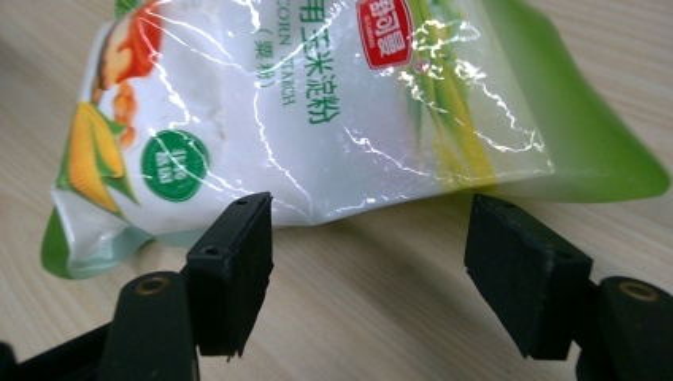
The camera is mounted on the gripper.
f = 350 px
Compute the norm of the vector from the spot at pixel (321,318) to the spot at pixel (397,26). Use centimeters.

roughly 11.1 cm

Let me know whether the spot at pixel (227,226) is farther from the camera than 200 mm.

nope

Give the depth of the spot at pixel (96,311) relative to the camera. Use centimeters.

roughly 15.3 cm

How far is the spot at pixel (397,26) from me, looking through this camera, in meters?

roughly 0.120 m

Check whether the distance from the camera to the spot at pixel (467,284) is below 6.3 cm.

nope

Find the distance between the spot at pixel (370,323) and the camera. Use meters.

roughly 0.129 m

